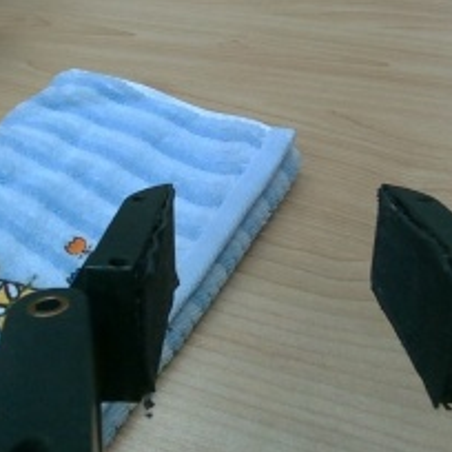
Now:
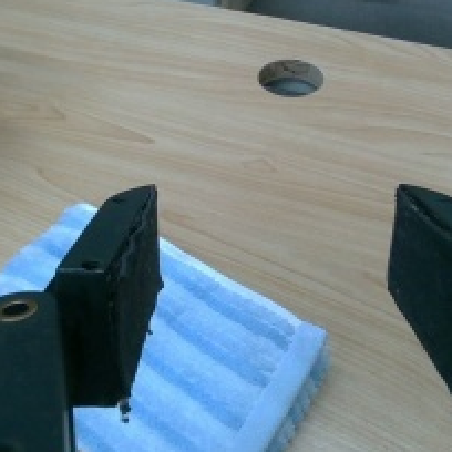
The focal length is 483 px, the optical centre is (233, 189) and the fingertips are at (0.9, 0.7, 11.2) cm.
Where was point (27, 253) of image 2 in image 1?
[20, 108]
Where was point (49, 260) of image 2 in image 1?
[42, 110]
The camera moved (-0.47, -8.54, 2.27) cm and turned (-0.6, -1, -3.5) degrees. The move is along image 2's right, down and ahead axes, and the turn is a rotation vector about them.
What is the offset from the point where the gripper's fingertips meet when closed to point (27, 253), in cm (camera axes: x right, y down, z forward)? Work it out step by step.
In image 1: (20, 108)
Lens distortion: small
With the camera's turn undone = (20, 108) rotated by (0.6, 1, 3.5) degrees = (35, 91)
Parallax in y = 91 - 253 = -162 px
Pixels from centre = 91 - 189 = -98 px
Depth = (focal length * move down - pixels from centre * move ahead) / parallax = (483 * (-8.54) - (-98) * 2.27) / (-162) = (-4124.82 - (-222.46)) / (-162) = -3902.36 / (-162) = 24.1 cm
Right of the camera = (x - centre x) * depth / focal length = (27 - 233) * 24.1 / 483 = -10.3 cm
Down from the camera = (y - centre y) * depth / focal length = (253 - 189) * 24.1 / 483 = 3.2 cm
From the fingertips = (right, down, depth) - fingertips = (-10.3, 3.2, 24.1) - (0.9, 0.7, 11.2) = (-11.2, 2.5, 12.9) cm
If I closed now, would that point be between the fingertips? no
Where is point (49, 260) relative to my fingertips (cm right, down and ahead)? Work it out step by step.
In image 1: (42, 110)
Lens distortion: small
With the camera's turn undone = (42, 110) rotated by (0.6, 1, 3.5) degrees = (57, 94)
Parallax in y = 94 - 260 = -166 px
Pixels from centre = 94 - 189 = -95 px
Depth = (focal length * move down - pixels from centre * move ahead) / parallax = (483 * (-8.54) - (-95) * 2.27) / (-166) = (-4124.82 - (-215.65)) / (-166) = -3909.17 / (-166) = 23.5 cm
Right of the camera = (x - centre x) * depth / focal length = (49 - 233) * 23.5 / 483 = -9.0 cm
Down from the camera = (y - centre y) * depth / focal length = (260 - 189) * 23.5 / 483 = 3.5 cm
From the fingertips = (right, down, depth) - fingertips = (-9.0, 3.5, 23.5) - (0.9, 0.7, 11.2) = (-9.9, 2.8, 12.3) cm
If I closed now, would that point be between the fingertips? no
